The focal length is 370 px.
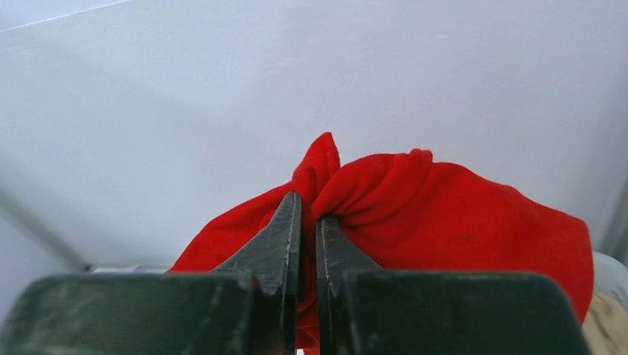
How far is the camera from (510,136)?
489 mm

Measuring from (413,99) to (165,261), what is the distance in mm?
740

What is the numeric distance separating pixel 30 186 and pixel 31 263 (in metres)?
0.22

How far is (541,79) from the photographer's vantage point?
16.86 inches

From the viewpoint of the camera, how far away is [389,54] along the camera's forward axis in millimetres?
445

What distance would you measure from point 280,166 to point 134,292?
581 millimetres

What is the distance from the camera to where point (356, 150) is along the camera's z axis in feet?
1.82

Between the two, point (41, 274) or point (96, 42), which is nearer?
point (96, 42)

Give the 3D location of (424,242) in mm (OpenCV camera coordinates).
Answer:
(39, 23, 130)

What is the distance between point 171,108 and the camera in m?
0.57

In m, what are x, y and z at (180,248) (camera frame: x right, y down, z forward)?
(-0.312, 0.166, 0.863)

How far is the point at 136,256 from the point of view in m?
0.94

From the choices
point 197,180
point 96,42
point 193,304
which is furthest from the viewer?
point 197,180

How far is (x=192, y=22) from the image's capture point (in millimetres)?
465

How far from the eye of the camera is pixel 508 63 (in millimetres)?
423

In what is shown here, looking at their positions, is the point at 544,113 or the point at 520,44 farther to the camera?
the point at 544,113

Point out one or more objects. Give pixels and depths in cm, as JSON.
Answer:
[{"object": "red cloth", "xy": [432, 220], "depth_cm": 13.3}]

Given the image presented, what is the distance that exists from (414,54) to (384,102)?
7.5 centimetres
